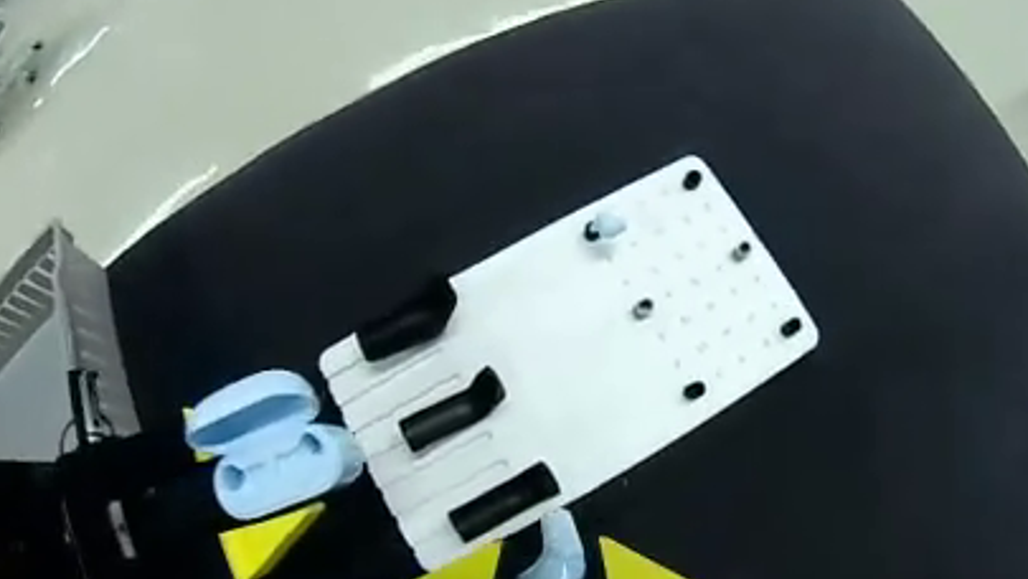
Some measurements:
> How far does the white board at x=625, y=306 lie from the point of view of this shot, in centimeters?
Estimated at 33.7 cm.
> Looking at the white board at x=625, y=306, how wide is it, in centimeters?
Around 15.8 cm across.
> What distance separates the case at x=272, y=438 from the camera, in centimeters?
Roughly 15.3 cm from the viewpoint.
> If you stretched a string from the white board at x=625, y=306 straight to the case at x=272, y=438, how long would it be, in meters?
Close to 0.233 m.
